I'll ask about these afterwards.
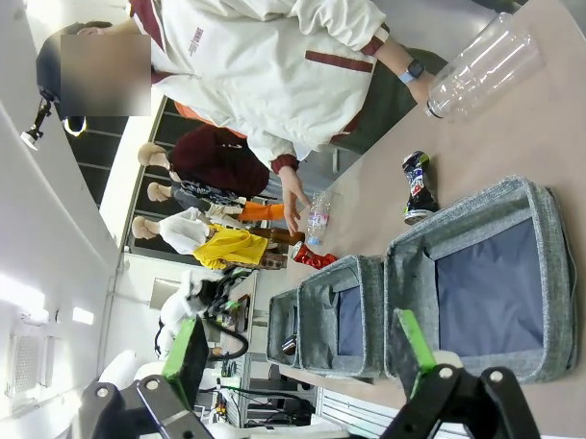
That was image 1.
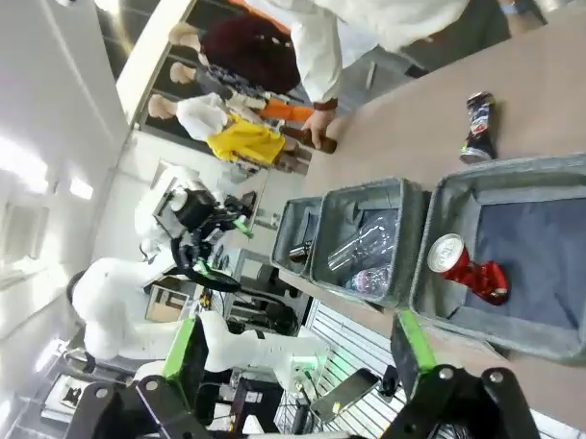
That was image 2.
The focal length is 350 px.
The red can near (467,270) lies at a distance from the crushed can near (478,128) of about 0.258 m.
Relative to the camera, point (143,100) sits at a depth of 5.050 m.
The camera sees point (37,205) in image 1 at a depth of 2.373 m.
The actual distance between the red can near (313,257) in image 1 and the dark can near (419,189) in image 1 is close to 0.395 m.
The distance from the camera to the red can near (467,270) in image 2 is 0.379 m.
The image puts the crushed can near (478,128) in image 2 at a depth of 0.498 m.
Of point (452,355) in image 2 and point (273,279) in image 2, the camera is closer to point (452,355) in image 2.
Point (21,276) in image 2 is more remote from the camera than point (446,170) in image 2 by 1.870 m.
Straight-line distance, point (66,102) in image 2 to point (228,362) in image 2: 2.954 m.
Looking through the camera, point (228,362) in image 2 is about 0.957 m away.
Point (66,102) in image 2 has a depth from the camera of 2.629 m.
